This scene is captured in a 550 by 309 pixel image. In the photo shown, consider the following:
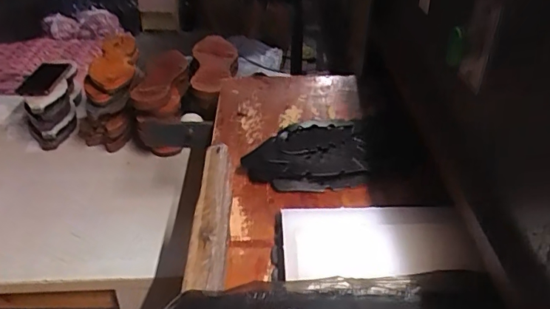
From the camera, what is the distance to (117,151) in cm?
110.8

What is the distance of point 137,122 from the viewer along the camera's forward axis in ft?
3.429

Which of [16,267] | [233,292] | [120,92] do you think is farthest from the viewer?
[120,92]

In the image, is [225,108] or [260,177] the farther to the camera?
[225,108]

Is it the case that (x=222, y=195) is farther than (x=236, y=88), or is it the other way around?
(x=236, y=88)

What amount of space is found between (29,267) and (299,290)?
550 millimetres

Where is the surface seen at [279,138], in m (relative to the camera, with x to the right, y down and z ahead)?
(0.007, -0.026, 0.765)

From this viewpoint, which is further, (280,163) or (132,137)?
(132,137)

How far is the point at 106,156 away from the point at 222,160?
1.712 ft

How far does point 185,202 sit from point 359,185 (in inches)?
16.60

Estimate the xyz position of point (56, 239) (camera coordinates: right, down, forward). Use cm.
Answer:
(-40.2, 15.7, 86.4)

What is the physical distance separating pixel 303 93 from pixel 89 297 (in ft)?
1.850

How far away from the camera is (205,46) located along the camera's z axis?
4.117 feet

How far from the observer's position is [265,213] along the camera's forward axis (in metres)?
0.630

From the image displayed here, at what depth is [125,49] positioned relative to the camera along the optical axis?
1.225 m

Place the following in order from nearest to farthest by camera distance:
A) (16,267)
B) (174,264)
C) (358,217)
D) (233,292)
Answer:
(233,292) < (358,217) < (16,267) < (174,264)

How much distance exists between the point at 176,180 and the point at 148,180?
71 millimetres

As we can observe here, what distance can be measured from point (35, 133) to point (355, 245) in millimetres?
890

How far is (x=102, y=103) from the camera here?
3.403ft

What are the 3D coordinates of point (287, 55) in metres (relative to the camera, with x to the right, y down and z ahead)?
(0.070, -0.567, 2.697)

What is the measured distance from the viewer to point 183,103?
43.90 inches

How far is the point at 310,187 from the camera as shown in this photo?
2.192 feet

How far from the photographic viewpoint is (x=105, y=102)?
1.037m
